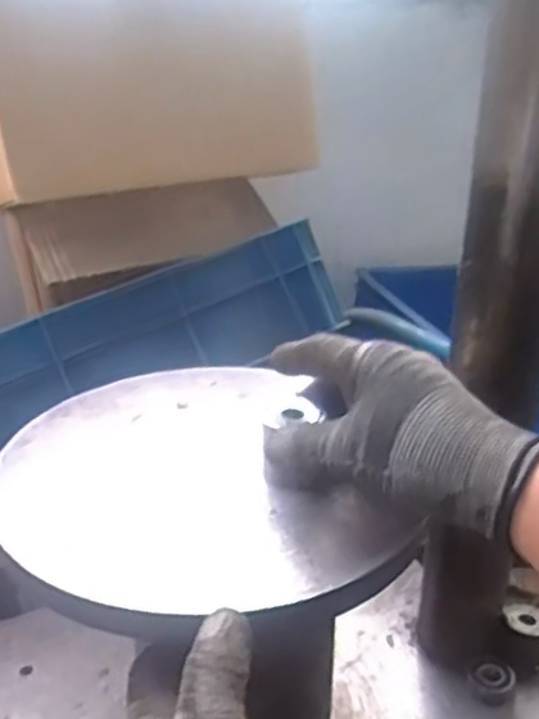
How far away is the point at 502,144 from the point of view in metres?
0.455

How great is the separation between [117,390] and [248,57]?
0.350 m

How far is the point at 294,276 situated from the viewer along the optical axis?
754mm

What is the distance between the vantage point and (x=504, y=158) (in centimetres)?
45.7

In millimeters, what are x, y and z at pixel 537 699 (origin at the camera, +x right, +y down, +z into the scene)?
(196, 249, 574)

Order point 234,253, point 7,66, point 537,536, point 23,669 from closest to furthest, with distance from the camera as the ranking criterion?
point 537,536, point 23,669, point 7,66, point 234,253

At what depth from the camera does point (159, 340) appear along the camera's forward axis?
0.726 m

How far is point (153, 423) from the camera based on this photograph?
0.537m

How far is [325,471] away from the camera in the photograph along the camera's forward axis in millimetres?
410

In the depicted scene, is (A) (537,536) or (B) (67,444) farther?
(B) (67,444)

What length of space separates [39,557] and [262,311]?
0.384m

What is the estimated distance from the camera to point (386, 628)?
639mm

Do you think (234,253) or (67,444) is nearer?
(67,444)

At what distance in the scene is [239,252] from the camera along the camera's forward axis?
75.2 cm

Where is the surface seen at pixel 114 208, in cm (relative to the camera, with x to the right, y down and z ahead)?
(-14.4, -14.0, 75.5)

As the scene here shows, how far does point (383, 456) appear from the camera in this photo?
387mm

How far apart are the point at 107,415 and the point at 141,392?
0.035 m

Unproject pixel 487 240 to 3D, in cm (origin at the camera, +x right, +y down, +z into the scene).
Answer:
(13.0, -7.1, 48.0)

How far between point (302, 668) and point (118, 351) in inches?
12.92

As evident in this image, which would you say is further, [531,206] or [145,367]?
[145,367]

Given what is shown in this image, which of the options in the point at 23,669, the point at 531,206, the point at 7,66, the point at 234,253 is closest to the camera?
the point at 531,206

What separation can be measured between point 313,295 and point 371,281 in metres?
0.259

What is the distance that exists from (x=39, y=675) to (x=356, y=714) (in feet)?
0.777
